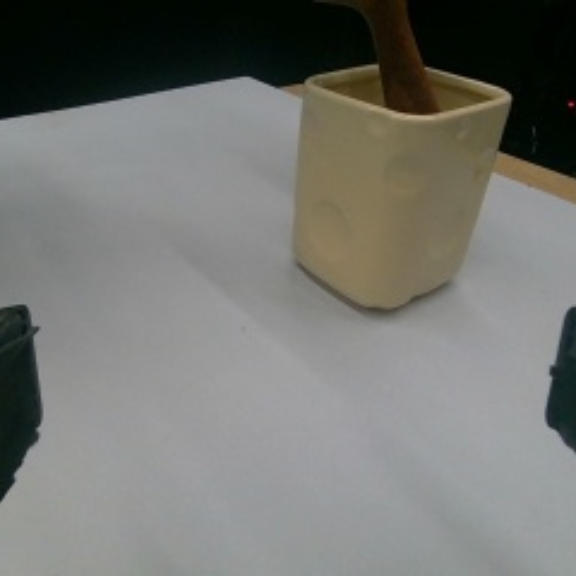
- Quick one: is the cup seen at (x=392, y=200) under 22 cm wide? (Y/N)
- Y.
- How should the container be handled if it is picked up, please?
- Grip its sides gently and keep it upright.
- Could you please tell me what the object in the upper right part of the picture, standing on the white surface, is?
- It is a cream-coloured, square-sided cup with round dimples, holding a brown item.
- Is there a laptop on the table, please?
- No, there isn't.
